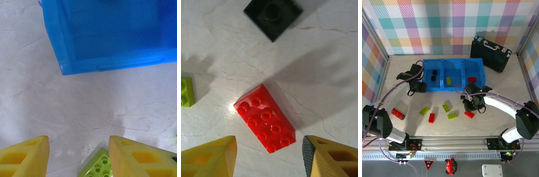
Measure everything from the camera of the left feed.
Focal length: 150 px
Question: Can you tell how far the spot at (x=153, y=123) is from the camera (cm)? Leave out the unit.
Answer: 22.9

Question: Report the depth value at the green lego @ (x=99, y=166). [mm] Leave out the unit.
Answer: 212

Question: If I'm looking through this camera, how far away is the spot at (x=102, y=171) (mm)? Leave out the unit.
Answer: 212

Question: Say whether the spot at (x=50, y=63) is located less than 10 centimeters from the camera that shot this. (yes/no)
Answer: no

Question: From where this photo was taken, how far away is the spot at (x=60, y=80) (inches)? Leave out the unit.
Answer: 8.5

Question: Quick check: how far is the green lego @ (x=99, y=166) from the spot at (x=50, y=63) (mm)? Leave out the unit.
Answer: 167

